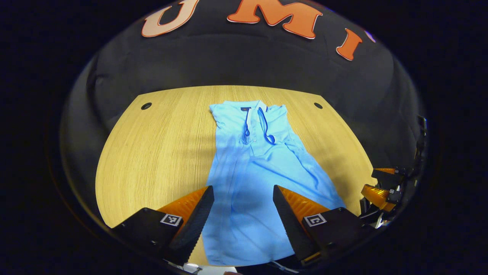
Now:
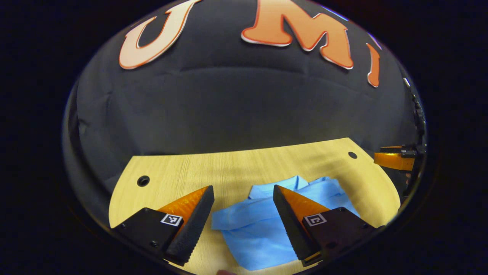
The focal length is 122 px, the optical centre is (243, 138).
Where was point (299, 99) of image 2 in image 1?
[263, 53]
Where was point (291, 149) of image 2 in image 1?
[260, 90]
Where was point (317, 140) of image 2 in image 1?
[285, 88]
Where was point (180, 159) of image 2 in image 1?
[178, 92]
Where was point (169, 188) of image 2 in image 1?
[168, 107]
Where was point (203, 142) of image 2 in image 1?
[196, 78]
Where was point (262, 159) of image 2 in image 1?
[236, 92]
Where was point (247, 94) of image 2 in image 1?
[227, 48]
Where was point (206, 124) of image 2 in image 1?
[200, 66]
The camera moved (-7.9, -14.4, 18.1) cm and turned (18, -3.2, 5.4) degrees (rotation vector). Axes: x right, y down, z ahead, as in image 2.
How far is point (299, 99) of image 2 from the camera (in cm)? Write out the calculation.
Same point in image 1: (263, 53)
Lens distortion: too large to triangulate
Estimated depth ≈ 30.1 cm
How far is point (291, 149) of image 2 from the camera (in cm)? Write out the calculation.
Same point in image 1: (260, 90)
Lens distortion: too large to triangulate
Estimated depth ≈ 44.3 cm
